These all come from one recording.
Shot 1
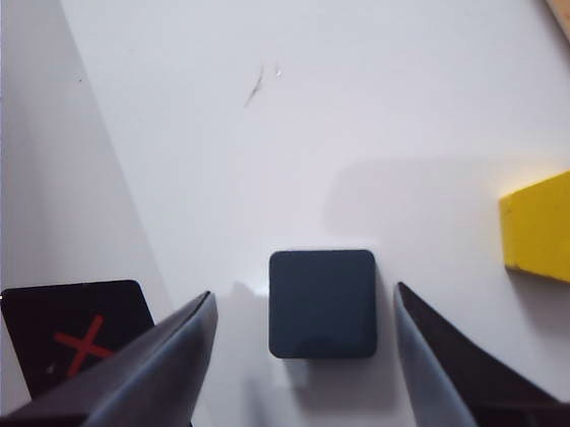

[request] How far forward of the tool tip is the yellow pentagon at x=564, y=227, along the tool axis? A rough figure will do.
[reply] 6 mm
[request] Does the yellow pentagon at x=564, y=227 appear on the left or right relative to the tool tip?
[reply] Right
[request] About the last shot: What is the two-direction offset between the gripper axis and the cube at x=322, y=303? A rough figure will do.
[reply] Right by 6 mm, down by 1 mm
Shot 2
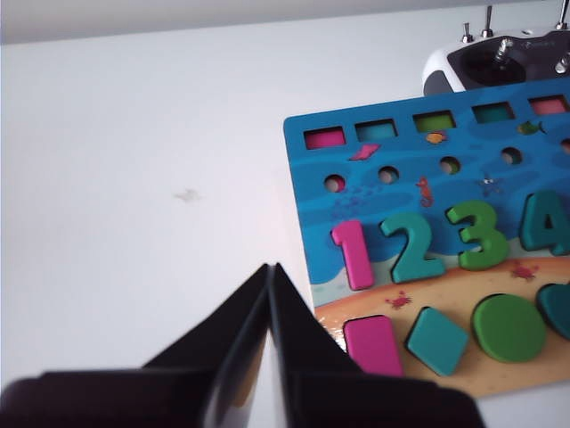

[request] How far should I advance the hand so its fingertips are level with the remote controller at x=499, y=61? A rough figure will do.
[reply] 225 mm
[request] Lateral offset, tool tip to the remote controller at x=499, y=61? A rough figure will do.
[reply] Right by 155 mm
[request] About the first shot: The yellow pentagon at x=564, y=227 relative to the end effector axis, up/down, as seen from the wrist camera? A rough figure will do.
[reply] Up by 21 mm
